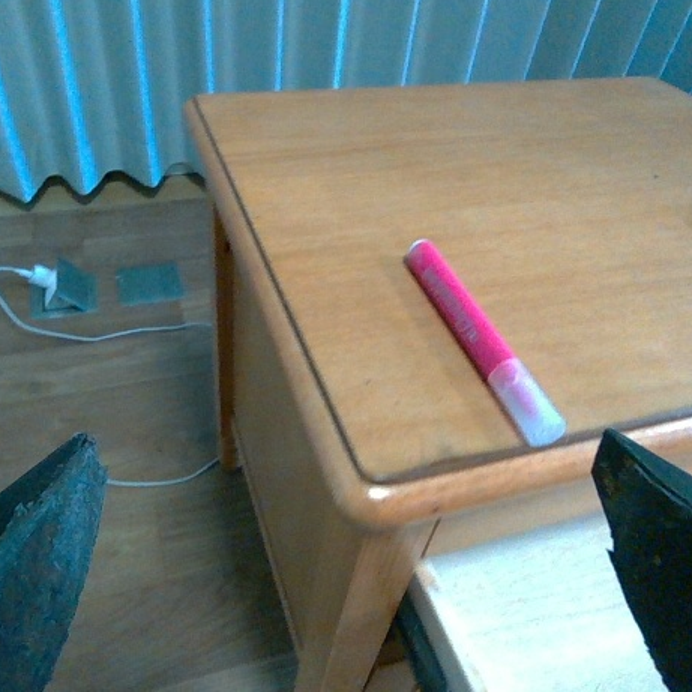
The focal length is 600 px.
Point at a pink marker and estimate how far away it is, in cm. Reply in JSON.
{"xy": [482, 339], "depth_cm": 28.7}
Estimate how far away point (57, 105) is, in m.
1.316
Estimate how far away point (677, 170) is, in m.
0.486
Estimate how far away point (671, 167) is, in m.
0.491
